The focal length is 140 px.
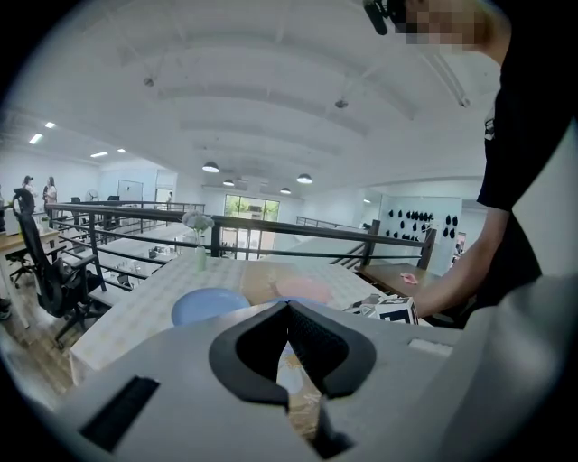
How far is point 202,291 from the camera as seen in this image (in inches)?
17.30

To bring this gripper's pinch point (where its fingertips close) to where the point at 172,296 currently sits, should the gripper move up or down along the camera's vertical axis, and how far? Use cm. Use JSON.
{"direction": "down", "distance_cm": 18.9}

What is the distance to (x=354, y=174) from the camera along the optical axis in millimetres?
3496

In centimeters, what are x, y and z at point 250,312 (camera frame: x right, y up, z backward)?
(-2.5, -5.4, -8.2)

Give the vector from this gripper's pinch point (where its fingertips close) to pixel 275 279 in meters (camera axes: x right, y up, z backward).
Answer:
(-0.077, -0.199, -0.605)

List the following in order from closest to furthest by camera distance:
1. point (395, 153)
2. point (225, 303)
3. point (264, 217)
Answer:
point (225, 303), point (395, 153), point (264, 217)

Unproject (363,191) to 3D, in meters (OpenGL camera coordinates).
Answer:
(2.190, 1.204, -3.629)

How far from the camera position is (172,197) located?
4015 millimetres

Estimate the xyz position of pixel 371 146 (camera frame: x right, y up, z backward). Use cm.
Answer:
(208.0, 216.7, -279.0)

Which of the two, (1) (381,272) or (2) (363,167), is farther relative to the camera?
(2) (363,167)

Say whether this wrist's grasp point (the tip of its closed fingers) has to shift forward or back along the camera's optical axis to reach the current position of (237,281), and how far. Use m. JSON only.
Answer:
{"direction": "forward", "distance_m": 0.513}

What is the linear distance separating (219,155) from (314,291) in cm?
541.3

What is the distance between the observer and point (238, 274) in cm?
69.1

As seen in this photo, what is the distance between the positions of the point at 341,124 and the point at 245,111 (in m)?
2.32

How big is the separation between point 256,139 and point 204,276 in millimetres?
4204

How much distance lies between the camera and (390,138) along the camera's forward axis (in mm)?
2289

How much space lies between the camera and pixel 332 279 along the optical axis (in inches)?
31.67

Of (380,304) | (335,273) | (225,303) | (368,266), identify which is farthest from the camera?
(368,266)

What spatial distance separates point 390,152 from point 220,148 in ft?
16.03

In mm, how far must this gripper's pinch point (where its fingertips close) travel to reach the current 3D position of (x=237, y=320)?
55

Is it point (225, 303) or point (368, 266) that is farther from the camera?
point (368, 266)

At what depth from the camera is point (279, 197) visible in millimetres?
5854

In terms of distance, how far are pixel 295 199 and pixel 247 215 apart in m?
2.22

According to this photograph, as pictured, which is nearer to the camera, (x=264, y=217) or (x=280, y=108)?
(x=280, y=108)

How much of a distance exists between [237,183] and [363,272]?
18.673ft

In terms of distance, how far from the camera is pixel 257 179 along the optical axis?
536.1 centimetres

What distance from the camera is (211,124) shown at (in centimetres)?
285.3
